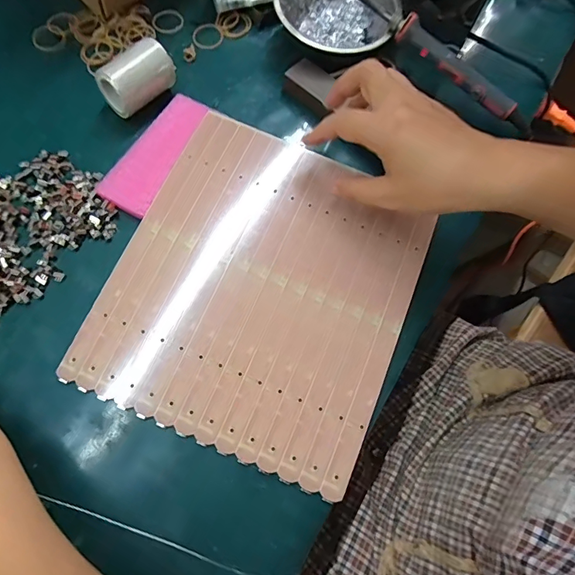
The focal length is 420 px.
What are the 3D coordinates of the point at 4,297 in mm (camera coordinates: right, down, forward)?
(-235, 10, 328)

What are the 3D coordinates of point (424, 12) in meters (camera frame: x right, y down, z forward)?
(0.144, -0.291, 0.500)

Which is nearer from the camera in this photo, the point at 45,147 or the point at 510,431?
the point at 510,431

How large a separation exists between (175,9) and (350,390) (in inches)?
18.61

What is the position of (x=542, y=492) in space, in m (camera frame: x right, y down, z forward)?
(0.149, 0.122, 0.246)

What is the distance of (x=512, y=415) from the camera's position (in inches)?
14.82

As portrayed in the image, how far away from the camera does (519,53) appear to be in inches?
19.39

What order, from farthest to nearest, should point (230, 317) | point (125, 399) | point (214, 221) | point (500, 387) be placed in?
point (500, 387)
point (214, 221)
point (230, 317)
point (125, 399)

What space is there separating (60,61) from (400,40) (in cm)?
35.2

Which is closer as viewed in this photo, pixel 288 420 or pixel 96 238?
pixel 288 420

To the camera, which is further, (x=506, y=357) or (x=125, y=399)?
(x=506, y=357)

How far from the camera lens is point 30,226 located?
0.361 meters

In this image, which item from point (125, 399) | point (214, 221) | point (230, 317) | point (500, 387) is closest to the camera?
point (125, 399)

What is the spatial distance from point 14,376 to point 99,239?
5.35 inches

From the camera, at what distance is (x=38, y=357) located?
31.6 centimetres

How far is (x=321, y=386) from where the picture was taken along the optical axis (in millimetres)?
329

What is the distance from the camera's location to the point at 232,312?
34.4 centimetres

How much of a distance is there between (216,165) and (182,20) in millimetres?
207

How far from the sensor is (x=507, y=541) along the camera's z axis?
0.796ft

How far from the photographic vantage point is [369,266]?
37.8cm

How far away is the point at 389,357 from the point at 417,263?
3.62 inches

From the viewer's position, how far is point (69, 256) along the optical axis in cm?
35.6

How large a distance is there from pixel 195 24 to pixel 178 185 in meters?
0.219
